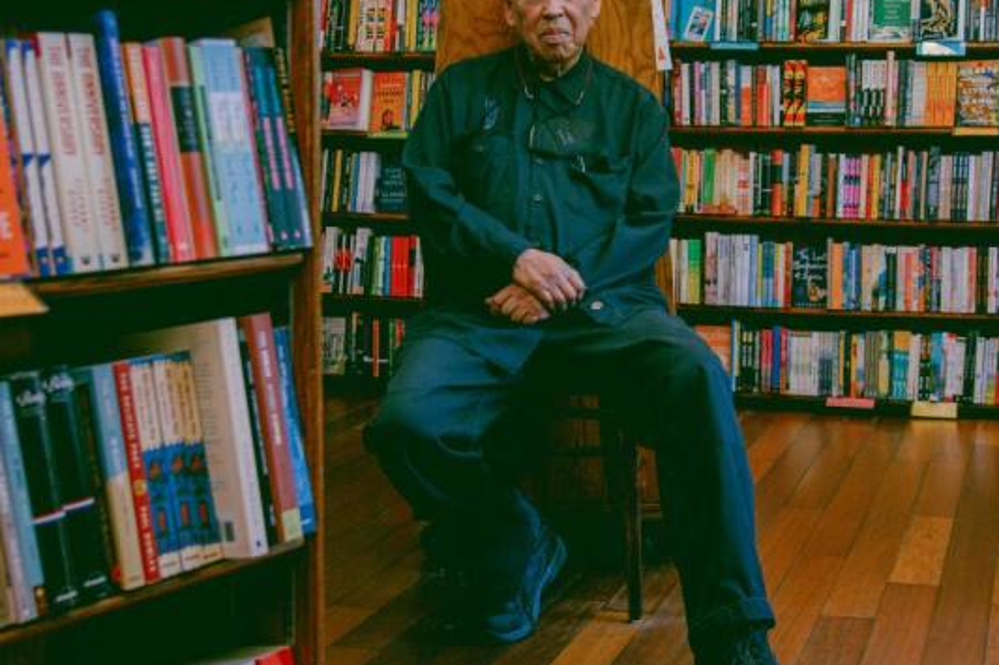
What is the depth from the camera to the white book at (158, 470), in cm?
156.3
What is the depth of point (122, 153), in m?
1.51
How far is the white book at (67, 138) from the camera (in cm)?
146.6
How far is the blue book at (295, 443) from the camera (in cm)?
170.1
